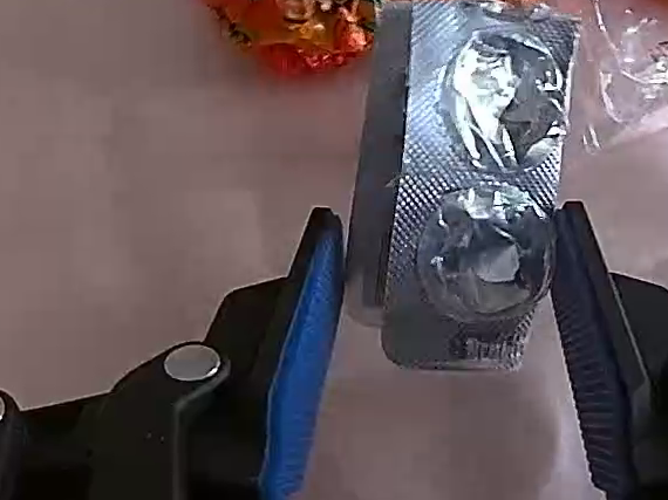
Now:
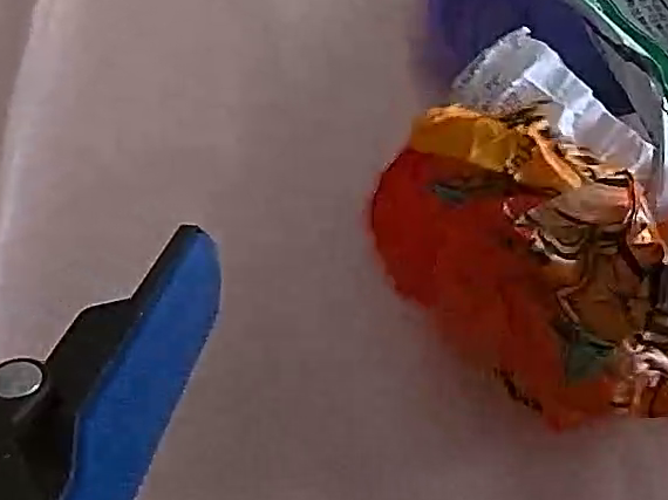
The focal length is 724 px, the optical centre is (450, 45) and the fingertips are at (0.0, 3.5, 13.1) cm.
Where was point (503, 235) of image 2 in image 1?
out of view
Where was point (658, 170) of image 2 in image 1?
out of view
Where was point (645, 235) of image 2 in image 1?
out of view
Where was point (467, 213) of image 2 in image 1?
out of view
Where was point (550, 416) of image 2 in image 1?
[260, 48]
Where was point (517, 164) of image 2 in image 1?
out of view
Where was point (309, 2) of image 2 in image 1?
out of view
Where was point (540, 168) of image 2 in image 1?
out of view
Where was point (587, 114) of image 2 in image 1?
out of view
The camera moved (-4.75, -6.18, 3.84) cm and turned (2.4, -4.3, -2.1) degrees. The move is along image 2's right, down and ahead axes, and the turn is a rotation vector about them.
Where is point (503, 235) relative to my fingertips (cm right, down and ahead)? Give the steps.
Same point in image 1: out of view, so can't triangulate
Depth ≈ 11.8 cm
Right of the camera = (x − centre x) × depth ÷ focal length = (503 − 450) × 11.8 ÷ 724 = 0.9 cm
Down from the camera = (y − centre y) × depth ÷ focal length = (235 − 45) × 11.8 ÷ 724 = 3.1 cm
Offset = (right, down, depth) − fingertips = (0.9, 3.1, 11.8) − (0.0, 3.5, 13.1) = (0.9, -0.4, -1.3) cm
Would the fingertips close on that exact spot? yes
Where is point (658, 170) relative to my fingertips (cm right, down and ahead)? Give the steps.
Same point in image 1: out of view, so can't triangulate
Depth ≈ 14.5 cm
Right of the camera ≈ 4.3 cm
Down from the camera ≈ 2.6 cm
Offset = (right, down, depth) − fingertips = (4.3, 2.6, 14.5) − (0.0, 3.5, 13.1) = (4.3, -0.9, 1.4) cm
Would the fingertips close on that exact spot? no
